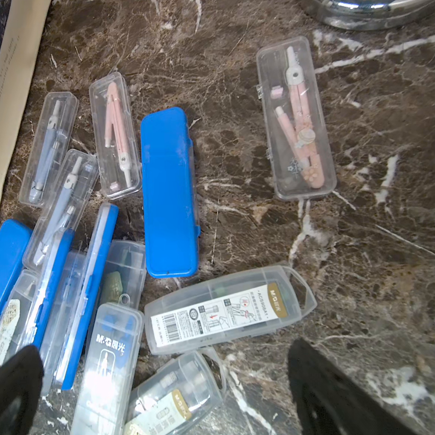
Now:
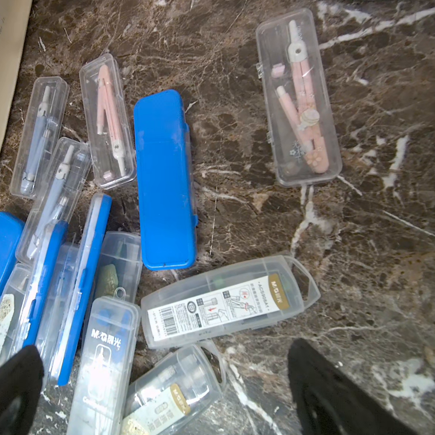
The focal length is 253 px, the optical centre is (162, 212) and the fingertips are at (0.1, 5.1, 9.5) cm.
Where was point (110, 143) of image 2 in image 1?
[117, 155]
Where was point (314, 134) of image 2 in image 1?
[310, 151]
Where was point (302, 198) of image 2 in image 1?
[299, 211]
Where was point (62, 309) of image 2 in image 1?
[68, 315]
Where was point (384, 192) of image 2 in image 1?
[377, 207]
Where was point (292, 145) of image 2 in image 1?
[289, 161]
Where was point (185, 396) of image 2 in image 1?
[187, 401]
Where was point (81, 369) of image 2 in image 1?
[85, 374]
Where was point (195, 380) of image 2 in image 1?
[197, 386]
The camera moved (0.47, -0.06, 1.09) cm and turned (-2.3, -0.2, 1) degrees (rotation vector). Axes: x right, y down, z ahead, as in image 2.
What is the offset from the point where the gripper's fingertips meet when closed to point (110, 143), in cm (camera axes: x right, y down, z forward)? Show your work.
In image 1: (117, 155)
Lens distortion: small
With the camera's turn undone = (117, 155) rotated by (2.3, 0.2, -1) degrees = (116, 145)
Shift in x = 116 − 110 = 6 px, too small to triangulate
Estimated depth ≈ 26.6 cm
Right of the camera ≈ -5.5 cm
Down from the camera ≈ -6.8 cm
Offset = (right, down, depth) − fingertips = (-5.5, -6.8, 26.6) − (0.1, 5.1, 9.5) = (-5.6, -11.9, 17.1) cm
If I closed now, would that point be between the fingertips? no
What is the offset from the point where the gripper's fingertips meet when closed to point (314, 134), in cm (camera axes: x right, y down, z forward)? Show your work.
In image 1: (310, 151)
Lens distortion: small
With the camera's turn undone = (310, 151) rotated by (2.3, 0.2, -1) degrees = (312, 137)
Shift in y = 137 − 134 = 3 px, too small to triangulate
Estimated depth ≈ 19.5 cm
Right of the camera ≈ 11.7 cm
Down from the camera ≈ -5.6 cm
Offset = (right, down, depth) − fingertips = (11.7, -5.6, 19.5) − (0.1, 5.1, 9.5) = (11.6, -10.7, 10.0) cm
If I closed now, would that point be between the fingertips? no
